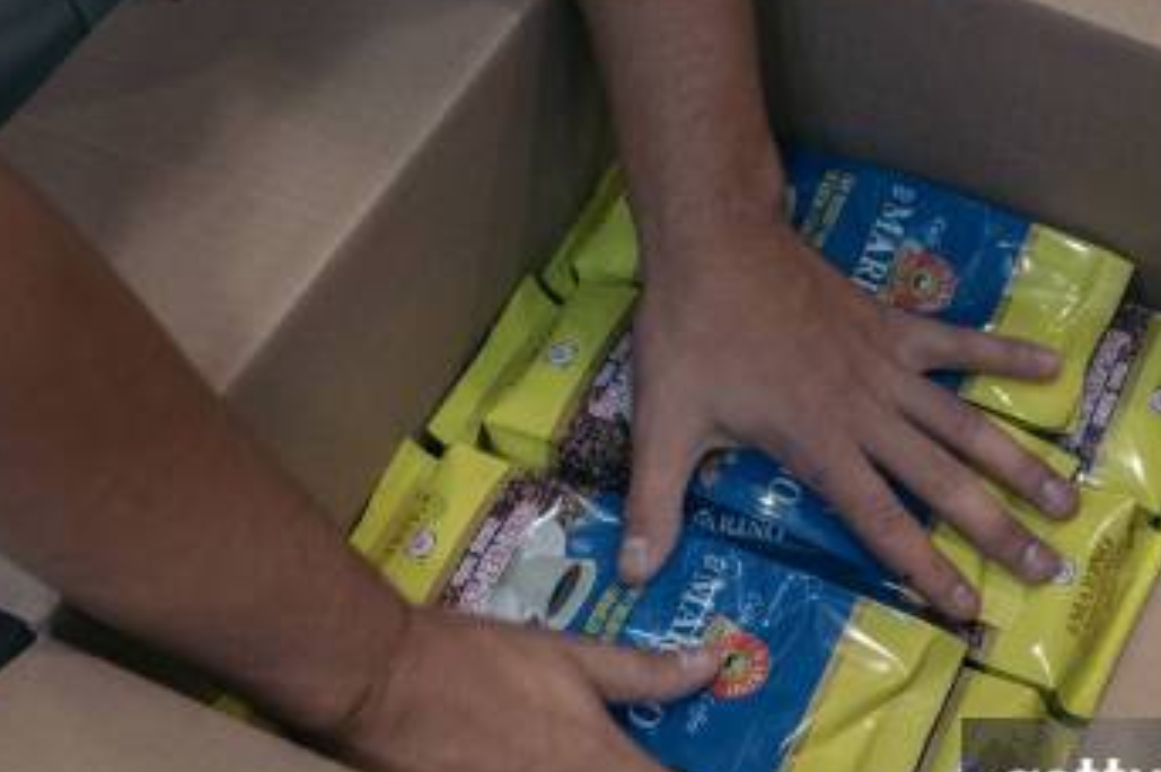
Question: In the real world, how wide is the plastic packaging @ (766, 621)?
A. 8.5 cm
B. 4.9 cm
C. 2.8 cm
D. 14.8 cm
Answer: A.

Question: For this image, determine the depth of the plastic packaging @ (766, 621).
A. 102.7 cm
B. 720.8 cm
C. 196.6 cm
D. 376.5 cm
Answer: A.

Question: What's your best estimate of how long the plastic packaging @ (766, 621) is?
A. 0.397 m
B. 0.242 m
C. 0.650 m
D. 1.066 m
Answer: B.

